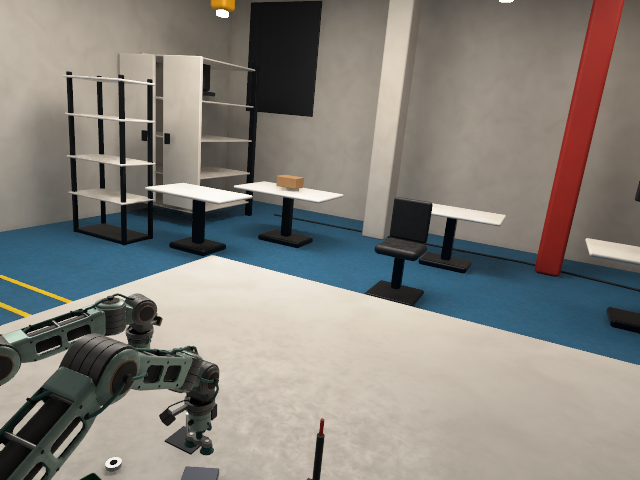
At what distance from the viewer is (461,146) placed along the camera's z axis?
7210 mm

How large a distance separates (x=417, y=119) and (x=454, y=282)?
3.23m

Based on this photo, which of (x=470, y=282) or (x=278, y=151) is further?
(x=278, y=151)

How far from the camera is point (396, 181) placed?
273.86 inches

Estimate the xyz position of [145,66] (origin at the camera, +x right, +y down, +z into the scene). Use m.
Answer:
(-2.412, -2.398, 6.361)

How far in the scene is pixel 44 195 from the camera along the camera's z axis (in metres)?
6.03

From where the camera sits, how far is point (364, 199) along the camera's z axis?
810.2cm

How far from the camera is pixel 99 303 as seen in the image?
3.656 feet

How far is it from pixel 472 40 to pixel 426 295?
13.967ft

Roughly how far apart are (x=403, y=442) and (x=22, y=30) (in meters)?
6.28

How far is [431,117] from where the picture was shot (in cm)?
733.0

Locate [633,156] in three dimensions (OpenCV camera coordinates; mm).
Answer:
(4253, -1133, 6244)

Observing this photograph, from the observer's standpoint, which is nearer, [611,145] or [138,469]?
[138,469]

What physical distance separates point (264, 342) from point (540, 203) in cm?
611.6

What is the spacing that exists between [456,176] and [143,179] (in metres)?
4.81

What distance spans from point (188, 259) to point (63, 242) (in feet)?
5.10

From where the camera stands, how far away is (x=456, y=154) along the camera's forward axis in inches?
286.06

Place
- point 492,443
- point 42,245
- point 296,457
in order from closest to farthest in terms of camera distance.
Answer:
point 296,457 < point 492,443 < point 42,245

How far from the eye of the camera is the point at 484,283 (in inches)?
211.86

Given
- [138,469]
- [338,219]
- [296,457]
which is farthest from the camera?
[338,219]

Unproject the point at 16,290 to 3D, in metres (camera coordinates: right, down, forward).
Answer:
(-2.645, 0.440, 4.011)

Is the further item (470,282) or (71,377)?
(470,282)

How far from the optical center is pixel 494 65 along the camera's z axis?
6.79m
